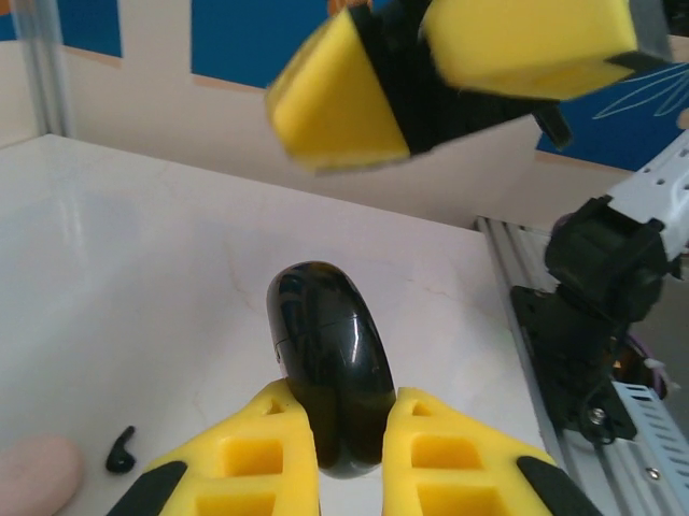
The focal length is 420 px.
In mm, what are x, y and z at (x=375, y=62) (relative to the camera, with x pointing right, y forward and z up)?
(11, 154, 71)

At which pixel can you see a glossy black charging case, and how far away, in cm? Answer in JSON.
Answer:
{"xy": [328, 366], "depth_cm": 7.8}

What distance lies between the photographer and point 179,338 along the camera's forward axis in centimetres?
35.4

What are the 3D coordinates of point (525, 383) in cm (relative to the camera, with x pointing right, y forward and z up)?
(16.5, 38.4, -11.5)

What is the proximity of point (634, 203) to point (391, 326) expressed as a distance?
23.3 cm

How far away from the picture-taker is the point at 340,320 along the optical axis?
0.082 m

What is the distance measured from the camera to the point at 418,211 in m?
0.708

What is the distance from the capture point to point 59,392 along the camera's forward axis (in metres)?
0.291

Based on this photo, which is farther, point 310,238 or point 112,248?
point 310,238

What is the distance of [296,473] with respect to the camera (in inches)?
2.38

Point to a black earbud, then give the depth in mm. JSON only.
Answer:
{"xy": [121, 452], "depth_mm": 256}

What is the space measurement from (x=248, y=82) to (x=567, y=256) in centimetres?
52.2

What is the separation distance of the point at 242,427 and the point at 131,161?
670 mm

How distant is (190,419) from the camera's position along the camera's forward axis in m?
0.292

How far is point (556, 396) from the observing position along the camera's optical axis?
366 mm

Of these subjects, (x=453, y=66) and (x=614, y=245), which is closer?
(x=453, y=66)

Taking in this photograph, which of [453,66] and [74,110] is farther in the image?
[74,110]

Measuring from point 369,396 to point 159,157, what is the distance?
75.5 cm

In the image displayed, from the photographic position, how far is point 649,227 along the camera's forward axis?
323 millimetres
